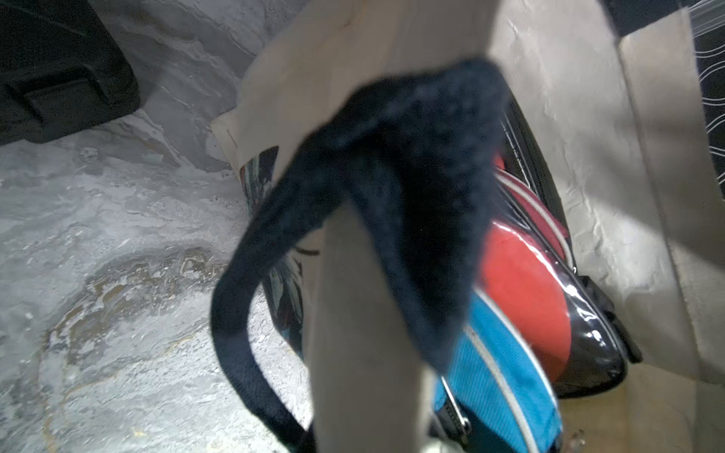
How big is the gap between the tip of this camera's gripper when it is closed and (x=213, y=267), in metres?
0.18

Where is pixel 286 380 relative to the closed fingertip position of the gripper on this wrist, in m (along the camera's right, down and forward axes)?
(-0.068, 0.096, 0.147)

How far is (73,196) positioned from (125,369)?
0.12m

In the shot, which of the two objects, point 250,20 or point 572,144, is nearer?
point 572,144

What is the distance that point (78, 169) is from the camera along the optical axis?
18.4 cm

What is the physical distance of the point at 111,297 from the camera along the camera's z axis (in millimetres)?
185

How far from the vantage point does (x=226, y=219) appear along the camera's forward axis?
23.2 cm

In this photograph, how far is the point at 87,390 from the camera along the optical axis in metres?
0.17

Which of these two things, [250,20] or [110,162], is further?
[250,20]

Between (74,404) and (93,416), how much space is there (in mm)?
14

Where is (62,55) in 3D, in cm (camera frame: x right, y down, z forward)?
(-16.3, -8.3, 13.9)

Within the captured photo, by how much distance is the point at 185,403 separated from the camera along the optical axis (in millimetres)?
200

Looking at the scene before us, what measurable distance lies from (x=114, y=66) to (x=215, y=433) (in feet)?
0.86

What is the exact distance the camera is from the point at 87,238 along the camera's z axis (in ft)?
0.60

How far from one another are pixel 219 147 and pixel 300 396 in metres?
0.24

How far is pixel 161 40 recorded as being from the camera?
0.22 meters

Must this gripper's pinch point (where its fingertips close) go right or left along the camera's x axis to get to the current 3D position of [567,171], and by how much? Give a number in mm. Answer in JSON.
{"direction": "right", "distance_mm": 174}

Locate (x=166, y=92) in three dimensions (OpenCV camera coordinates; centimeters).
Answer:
(-16.5, -10.1, 21.9)

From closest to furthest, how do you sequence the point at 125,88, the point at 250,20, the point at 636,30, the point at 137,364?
the point at 636,30, the point at 125,88, the point at 137,364, the point at 250,20

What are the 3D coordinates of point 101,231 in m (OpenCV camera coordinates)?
(-0.189, 0.010, 0.186)

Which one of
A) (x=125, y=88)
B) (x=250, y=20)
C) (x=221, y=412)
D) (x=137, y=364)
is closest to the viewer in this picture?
(x=125, y=88)

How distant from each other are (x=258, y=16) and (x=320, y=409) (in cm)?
33.9

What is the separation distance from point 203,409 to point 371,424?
226mm

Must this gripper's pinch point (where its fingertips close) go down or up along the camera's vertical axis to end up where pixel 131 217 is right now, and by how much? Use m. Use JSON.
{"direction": "up", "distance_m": 0.050}

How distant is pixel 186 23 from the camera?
0.768ft

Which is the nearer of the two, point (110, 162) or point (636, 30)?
point (636, 30)

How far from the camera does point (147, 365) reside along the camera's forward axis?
0.627 feet
